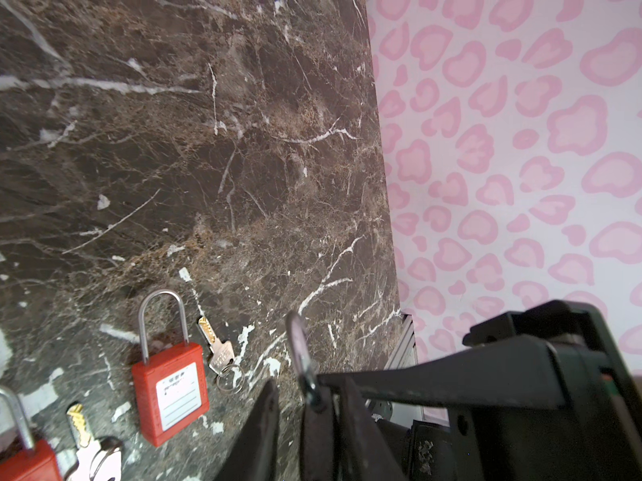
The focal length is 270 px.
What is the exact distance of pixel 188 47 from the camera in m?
0.207

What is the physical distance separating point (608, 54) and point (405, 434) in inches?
24.67

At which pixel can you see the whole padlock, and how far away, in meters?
[144,399], 0.159 meters

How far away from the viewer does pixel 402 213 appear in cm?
66.5

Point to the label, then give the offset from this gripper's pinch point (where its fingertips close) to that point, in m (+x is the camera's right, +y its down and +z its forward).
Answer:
(178, 395), offset (-0.087, 0.043, 0.077)

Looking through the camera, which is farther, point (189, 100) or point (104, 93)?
point (189, 100)

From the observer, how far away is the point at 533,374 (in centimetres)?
8.9

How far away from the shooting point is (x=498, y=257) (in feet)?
1.931

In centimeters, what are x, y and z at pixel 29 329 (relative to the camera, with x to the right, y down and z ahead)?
(-14.7, 4.2, 12.7)

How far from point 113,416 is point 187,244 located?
10.9 centimetres

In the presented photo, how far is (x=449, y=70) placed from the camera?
1.798ft

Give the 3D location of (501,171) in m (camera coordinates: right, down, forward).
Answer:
(0.352, -0.126, 0.548)

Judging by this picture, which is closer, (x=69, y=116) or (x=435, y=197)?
(x=69, y=116)

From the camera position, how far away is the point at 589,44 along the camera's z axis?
449 millimetres

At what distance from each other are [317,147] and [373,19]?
42.2 cm

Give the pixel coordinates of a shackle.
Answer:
(298, 346)

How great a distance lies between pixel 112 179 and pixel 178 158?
0.157 feet

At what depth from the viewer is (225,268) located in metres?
0.228

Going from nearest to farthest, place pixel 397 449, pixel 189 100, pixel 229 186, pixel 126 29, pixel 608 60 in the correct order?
1. pixel 126 29
2. pixel 189 100
3. pixel 229 186
4. pixel 397 449
5. pixel 608 60

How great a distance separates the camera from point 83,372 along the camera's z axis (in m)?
0.145
